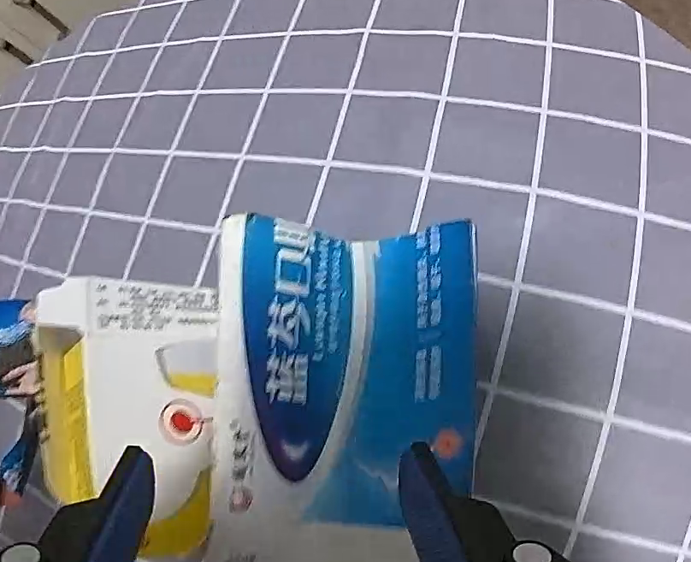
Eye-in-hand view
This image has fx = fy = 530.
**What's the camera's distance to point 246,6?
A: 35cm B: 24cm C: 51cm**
B: 24cm

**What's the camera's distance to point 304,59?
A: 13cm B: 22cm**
B: 22cm

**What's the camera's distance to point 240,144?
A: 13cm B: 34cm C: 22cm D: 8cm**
C: 22cm

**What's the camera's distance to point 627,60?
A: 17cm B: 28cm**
A: 17cm

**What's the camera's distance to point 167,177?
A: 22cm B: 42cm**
A: 22cm

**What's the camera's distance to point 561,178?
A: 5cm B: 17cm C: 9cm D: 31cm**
B: 17cm

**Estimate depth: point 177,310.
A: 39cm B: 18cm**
B: 18cm

